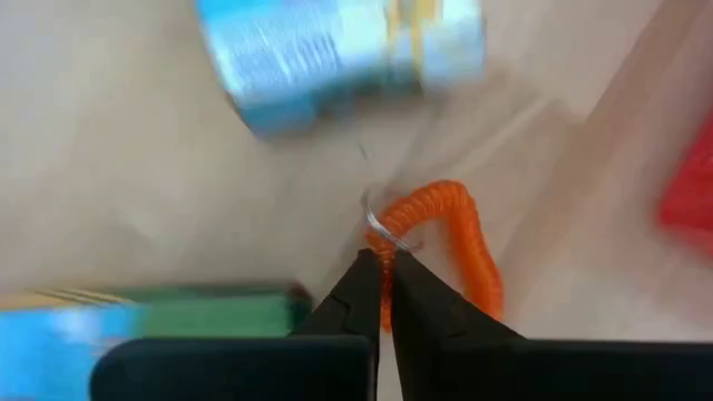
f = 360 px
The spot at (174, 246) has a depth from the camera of 0.120 meters.
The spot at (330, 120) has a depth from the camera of 0.123 meters.
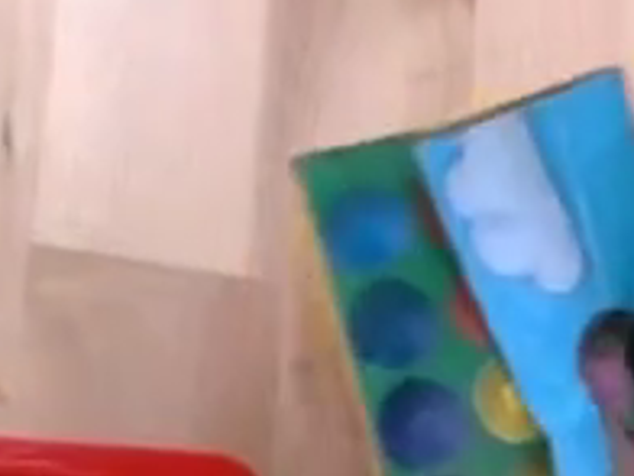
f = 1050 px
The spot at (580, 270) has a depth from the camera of 0.103 meters.
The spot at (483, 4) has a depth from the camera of 0.258 meters.
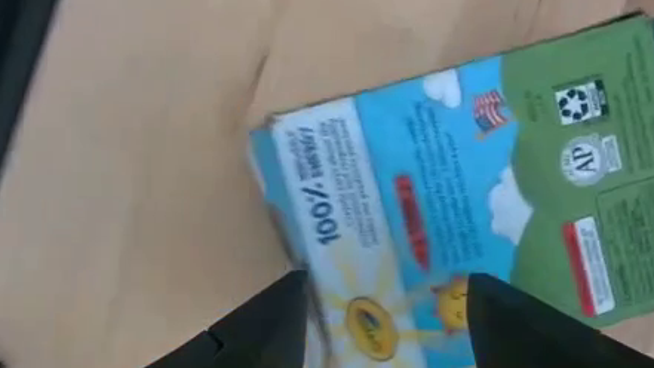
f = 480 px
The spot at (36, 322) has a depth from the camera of 0.138 meters.
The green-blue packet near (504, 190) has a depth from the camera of 0.114 meters.
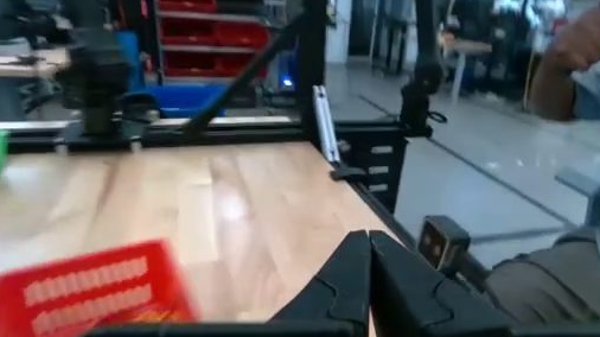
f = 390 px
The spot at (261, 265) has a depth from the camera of 0.388 meters.
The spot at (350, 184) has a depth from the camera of 0.582 meters.
